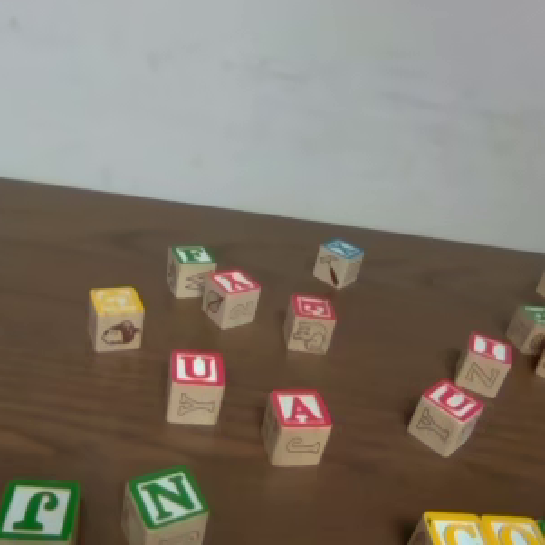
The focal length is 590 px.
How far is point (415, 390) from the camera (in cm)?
41.4
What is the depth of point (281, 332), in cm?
44.2
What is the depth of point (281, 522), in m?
0.298
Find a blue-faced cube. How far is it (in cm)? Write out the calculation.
Position in the image: (341, 256)
Opposite edges: (327, 283), (348, 243)
Span in pixels = √((348 − 327)² + (283 − 243)²) = 45 px
Real span ≈ 4.0 cm
Depth = focal length × real span ÷ span in pixels = 590 × 4.0 ÷ 45 = 52.4 cm
